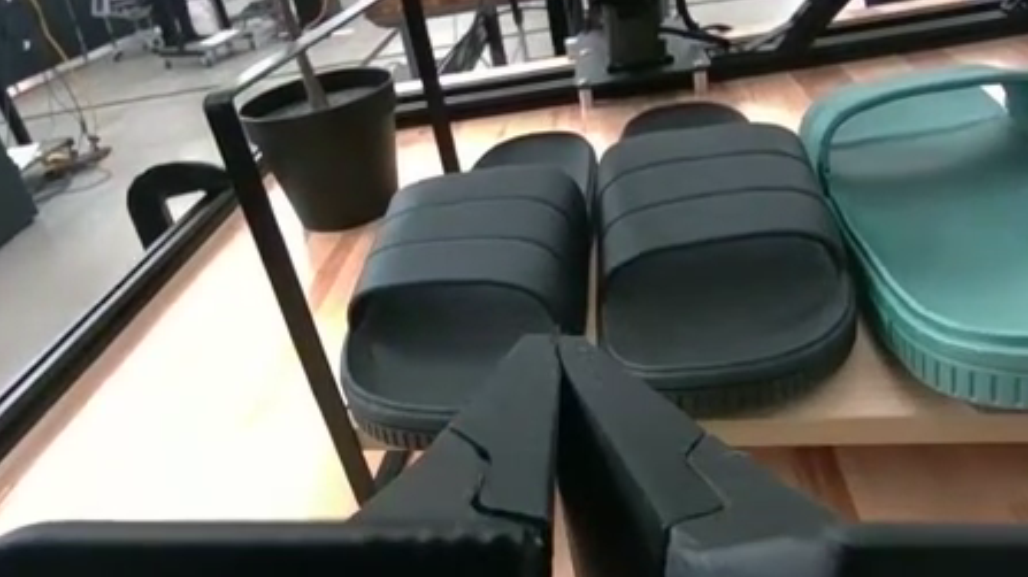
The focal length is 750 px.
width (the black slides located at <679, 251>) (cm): 8.7
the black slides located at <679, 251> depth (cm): 28.2
